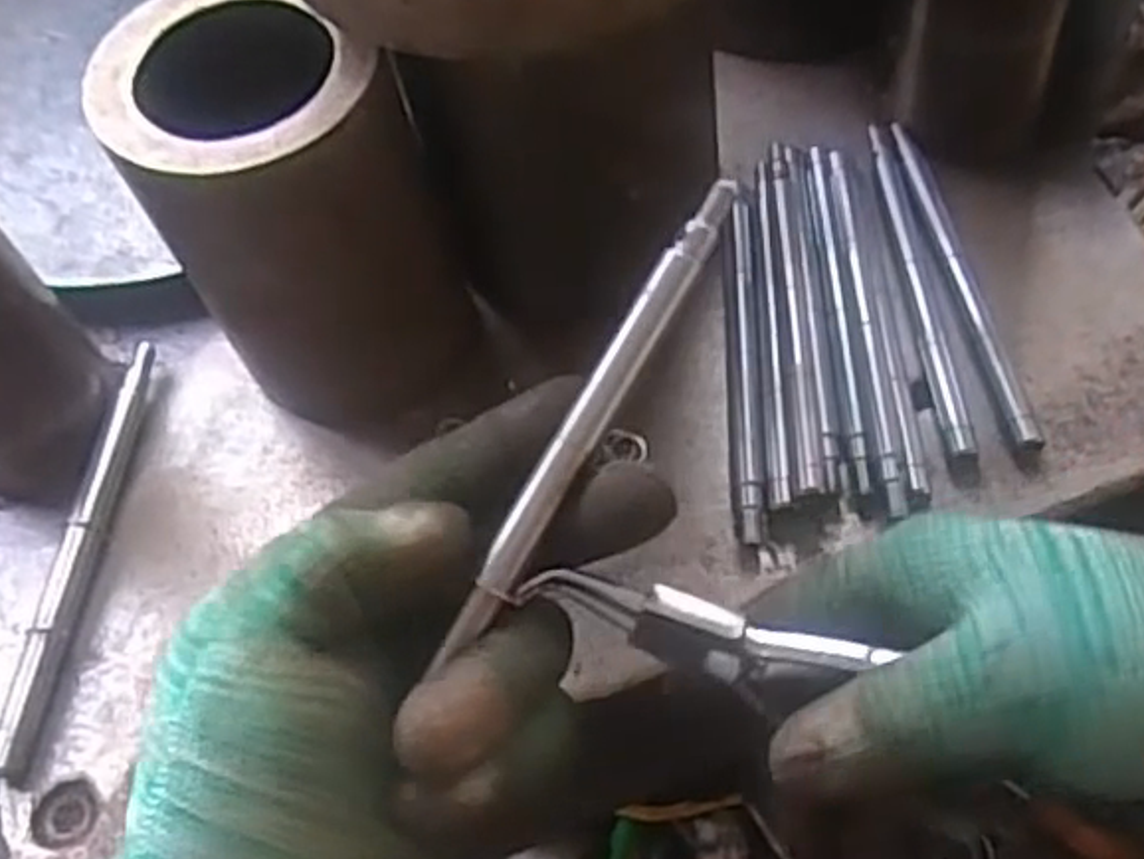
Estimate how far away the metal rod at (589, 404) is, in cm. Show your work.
Edge pixels: (729, 178), (446, 664)
Physical size ≈ 14.1 cm
Size in pixels = sqrt((729 - 446)^2 + (664 - 178)^2) = 562 px
Focal length ≈ 1200 px
Depth = focal length * physical size / size in pixels = 1200 * 14.1 / 562 = 30.1 cm
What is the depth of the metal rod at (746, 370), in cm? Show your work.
Edge pixels: (739, 193), (750, 548)
Physical size ≈ 13.4 cm
Size in pixels = sqrt((750 - 739)^2 + (548 - 193)^2) = 355 px
Depth = focal length * physical size / size in pixels = 1200 * 13.4 / 355 = 45.3 cm
